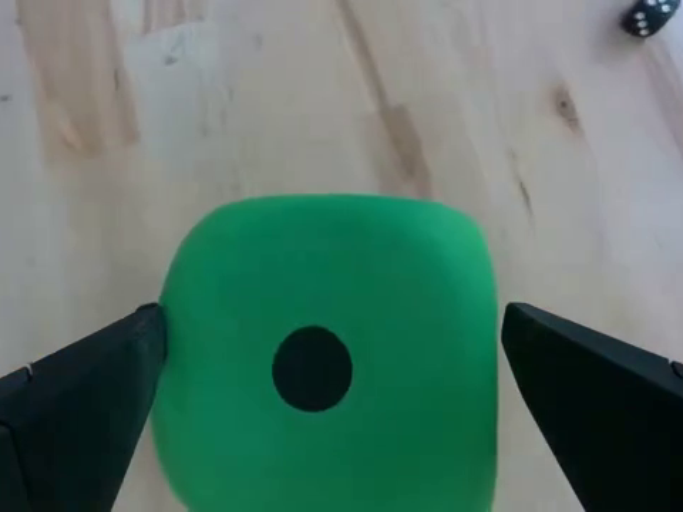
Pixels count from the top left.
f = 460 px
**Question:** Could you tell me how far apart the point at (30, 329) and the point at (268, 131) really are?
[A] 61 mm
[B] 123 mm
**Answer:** [B] 123 mm

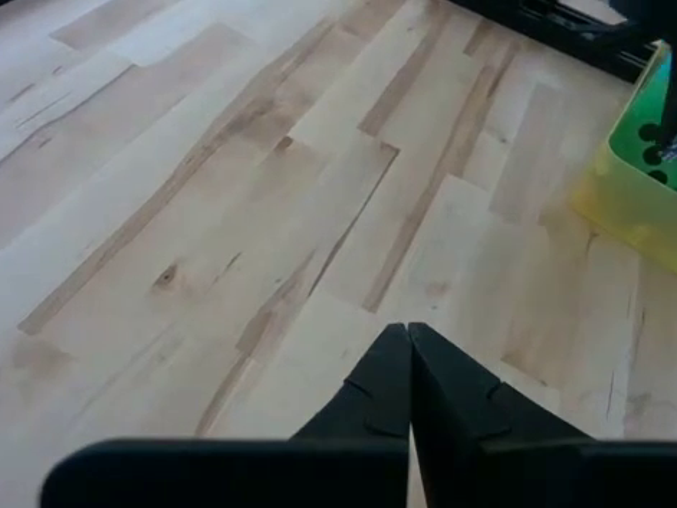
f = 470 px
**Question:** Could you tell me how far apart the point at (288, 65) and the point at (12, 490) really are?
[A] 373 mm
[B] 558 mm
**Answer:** [A] 373 mm

